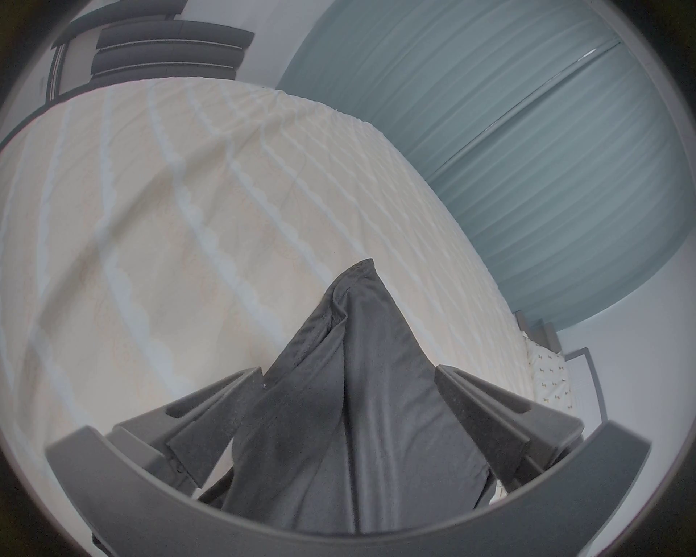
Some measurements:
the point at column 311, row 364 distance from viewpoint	13.0 cm
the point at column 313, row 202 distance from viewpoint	23.5 cm
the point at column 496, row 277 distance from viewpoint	118.7 cm
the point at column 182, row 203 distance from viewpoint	12.7 cm
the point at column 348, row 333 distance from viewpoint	16.6 cm
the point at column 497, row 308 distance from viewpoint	67.8 cm
